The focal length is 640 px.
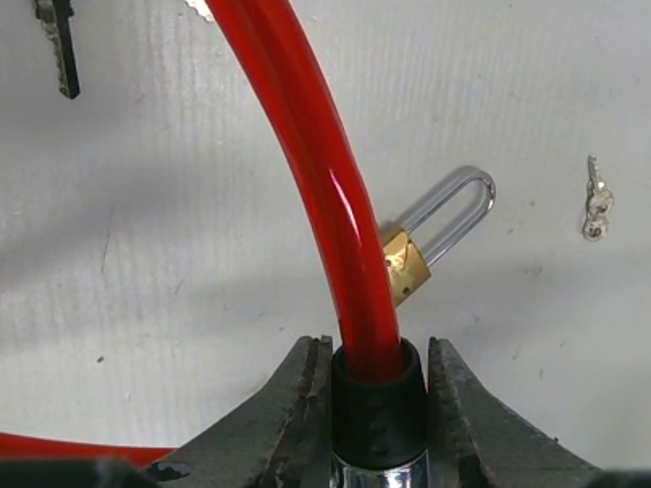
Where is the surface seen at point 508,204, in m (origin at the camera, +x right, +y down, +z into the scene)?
(0.085, -0.019, 0.292)

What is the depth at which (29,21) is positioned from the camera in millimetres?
185

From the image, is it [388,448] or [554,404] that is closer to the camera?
[388,448]

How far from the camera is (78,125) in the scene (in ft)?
0.66

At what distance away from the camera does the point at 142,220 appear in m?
0.22

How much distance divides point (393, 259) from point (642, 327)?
0.22 metres

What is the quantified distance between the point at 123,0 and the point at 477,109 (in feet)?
0.47

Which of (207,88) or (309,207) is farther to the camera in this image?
(207,88)

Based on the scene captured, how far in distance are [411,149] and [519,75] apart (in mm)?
60

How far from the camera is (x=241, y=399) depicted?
0.26m

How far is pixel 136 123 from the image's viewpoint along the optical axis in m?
0.21

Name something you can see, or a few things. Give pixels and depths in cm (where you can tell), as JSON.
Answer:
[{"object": "red cable", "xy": [289, 91]}, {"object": "tiny loose key", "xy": [596, 196], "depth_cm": 31.5}]

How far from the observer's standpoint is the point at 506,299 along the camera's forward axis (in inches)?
12.38

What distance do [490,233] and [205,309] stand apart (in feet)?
0.44

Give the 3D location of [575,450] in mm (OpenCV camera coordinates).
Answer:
(165, 136, 399)

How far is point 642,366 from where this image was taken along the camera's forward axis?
39.8 centimetres

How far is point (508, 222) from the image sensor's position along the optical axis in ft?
0.97

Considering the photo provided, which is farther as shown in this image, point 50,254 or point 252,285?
point 252,285
